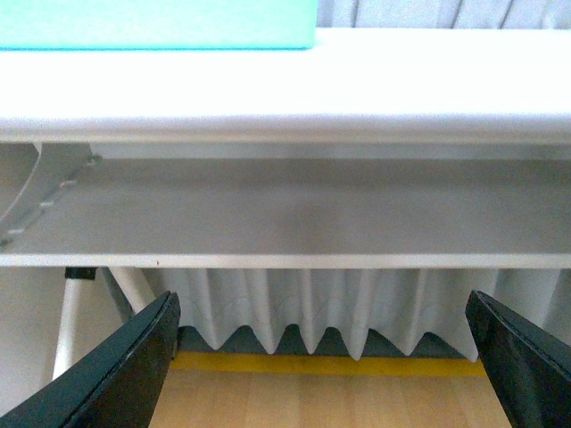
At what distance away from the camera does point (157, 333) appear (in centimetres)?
8.5

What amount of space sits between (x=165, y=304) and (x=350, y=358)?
33.20 inches

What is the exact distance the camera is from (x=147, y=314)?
0.284 ft

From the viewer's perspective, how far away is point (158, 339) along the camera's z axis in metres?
0.086

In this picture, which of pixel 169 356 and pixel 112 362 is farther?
pixel 169 356

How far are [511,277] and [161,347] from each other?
920mm

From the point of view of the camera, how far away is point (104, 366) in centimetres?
7.0

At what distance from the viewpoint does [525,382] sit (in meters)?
0.078

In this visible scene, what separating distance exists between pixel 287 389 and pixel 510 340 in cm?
82.2

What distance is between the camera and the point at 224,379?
836mm

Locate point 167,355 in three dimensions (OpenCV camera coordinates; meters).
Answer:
(-0.031, 0.035, 0.092)

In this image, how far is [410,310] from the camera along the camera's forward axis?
842 mm

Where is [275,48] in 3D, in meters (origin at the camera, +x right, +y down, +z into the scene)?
(-0.008, -0.131, 0.271)

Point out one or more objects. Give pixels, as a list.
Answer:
- teal box (161, 21)

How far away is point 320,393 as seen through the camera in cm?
80.6
